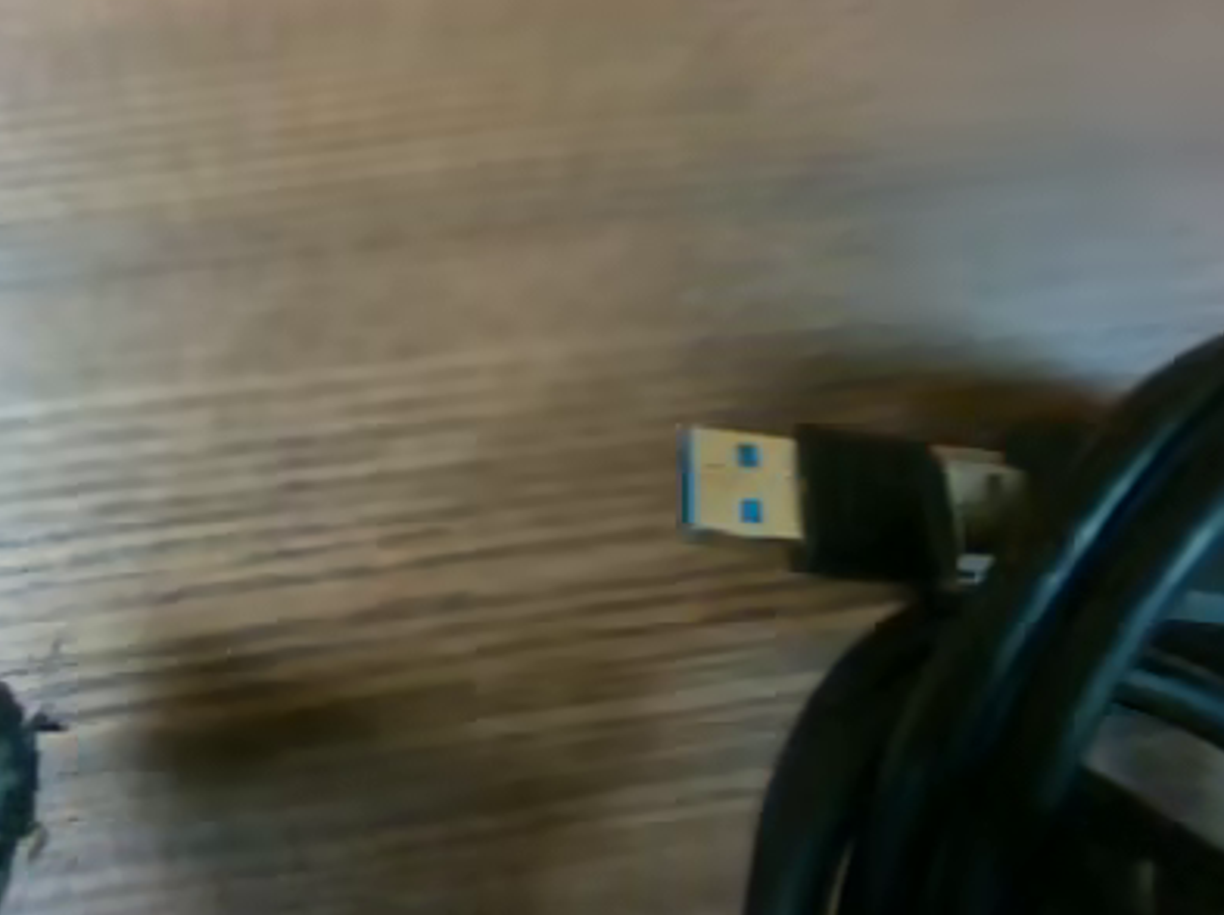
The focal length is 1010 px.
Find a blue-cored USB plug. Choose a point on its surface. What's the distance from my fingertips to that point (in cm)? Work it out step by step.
Where the fingertips would meet: pixel (467, 745), depth ~ 9.5 cm
Blue-cored USB plug: pixel (755, 487), depth ~ 12.0 cm
Ahead = object depth - fingertip depth = 12.0 - 9.5 = 2.5 cm
Right of the fingertips ~ 3.4 cm
Down from the fingertips ~ -2.2 cm
Straight-line distance = sqrt(ahead**2 + right**2 + down**2) = sqrt(2.5**2 + 3.4**2 + (-2.2)**2) = 4.8 cm
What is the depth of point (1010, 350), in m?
0.128
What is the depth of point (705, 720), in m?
0.123
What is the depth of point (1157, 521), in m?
0.078
